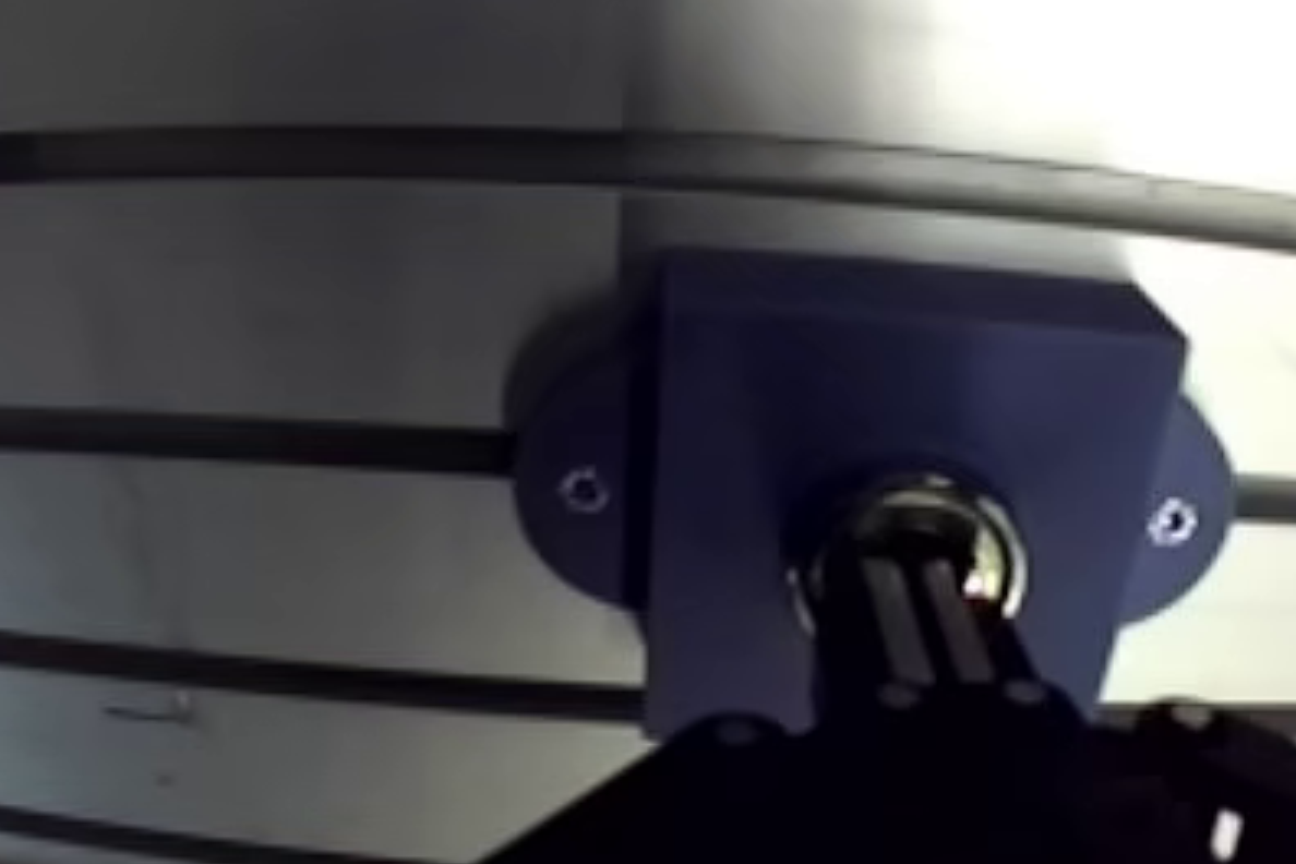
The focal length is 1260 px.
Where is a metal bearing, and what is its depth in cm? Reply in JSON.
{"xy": [976, 512], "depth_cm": 17.5}
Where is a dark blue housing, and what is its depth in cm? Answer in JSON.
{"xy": [904, 384], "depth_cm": 17.0}
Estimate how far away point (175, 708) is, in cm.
23.3
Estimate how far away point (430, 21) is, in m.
0.171
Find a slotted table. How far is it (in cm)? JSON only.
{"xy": [217, 551], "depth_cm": 21.5}
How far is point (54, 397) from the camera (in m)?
0.200
